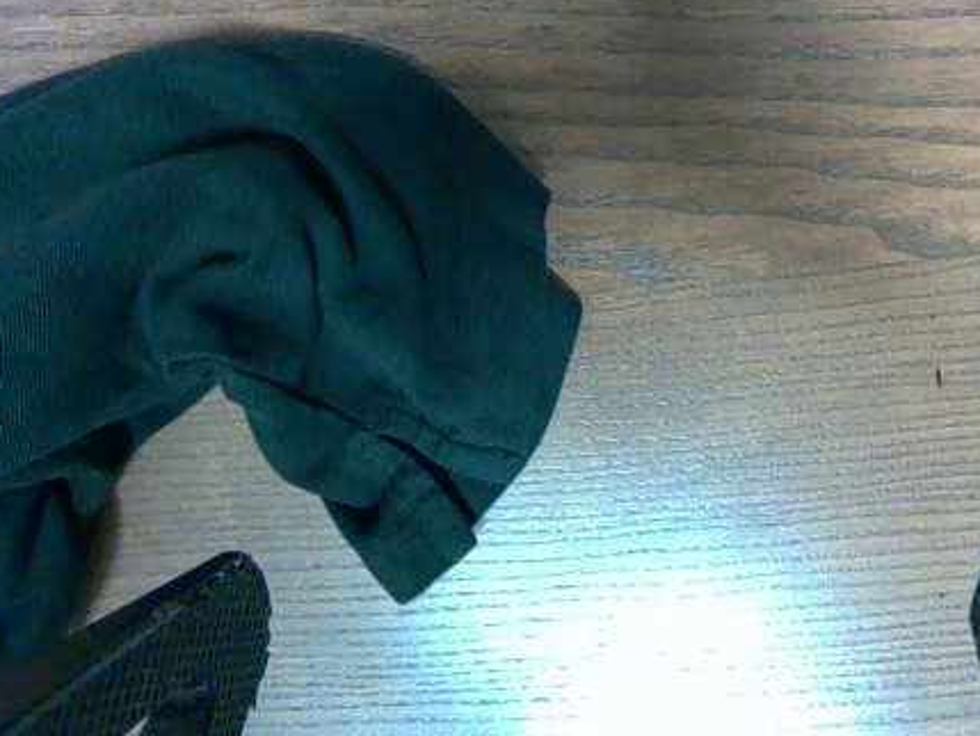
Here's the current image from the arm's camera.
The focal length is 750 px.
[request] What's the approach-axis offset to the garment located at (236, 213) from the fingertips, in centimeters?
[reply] About 11.2 cm.
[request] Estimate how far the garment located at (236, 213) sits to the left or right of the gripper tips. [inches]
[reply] Around 3.7 in to the left.
